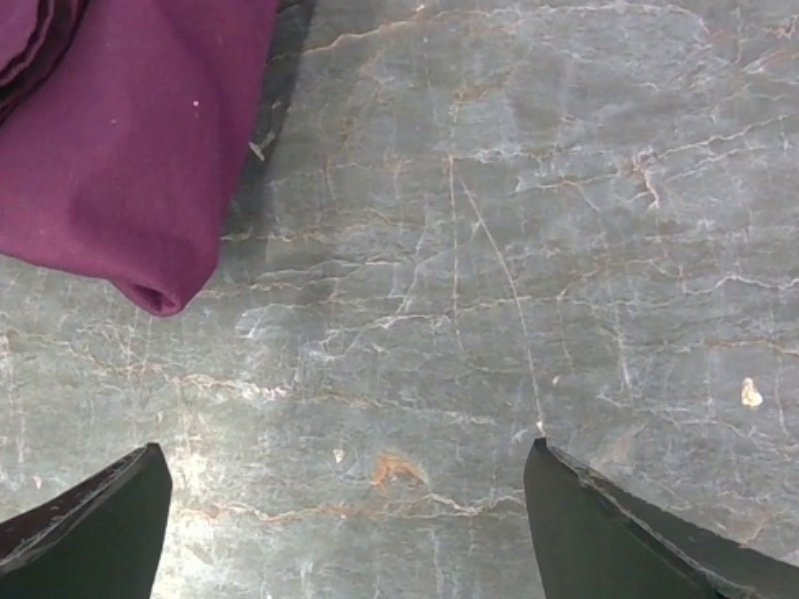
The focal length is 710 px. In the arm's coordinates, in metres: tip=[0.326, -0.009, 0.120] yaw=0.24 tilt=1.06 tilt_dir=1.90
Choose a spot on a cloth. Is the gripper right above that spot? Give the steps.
Cloth: pixel (58, 148)
Where the gripper would land: (398, 478)
Gap right in the picture: about -0.089 m
Gap up in the picture: about 0.092 m
Picture right, in the arm's axes = (cos(yaw), sin(yaw)) = (cos(0.24), sin(0.24)) = (0.971, 0.238)
Picture up, in the arm's axes = (-sin(yaw), cos(yaw)) = (-0.238, 0.971)
Move = gap right * picture right + gap up * picture up = -0.089 * (0.971, 0.238) + 0.092 * (-0.238, 0.971) = (-0.108, 0.068) m
Goal = tip + move = (0.326, -0.009) + (-0.108, 0.068) = (0.218, 0.059) m
Length of the move = sqrt((-0.108)^2 + 0.068^2) = 0.128 m
Lined up (within 0.02 m)? 0.128 >= 0.02, so no
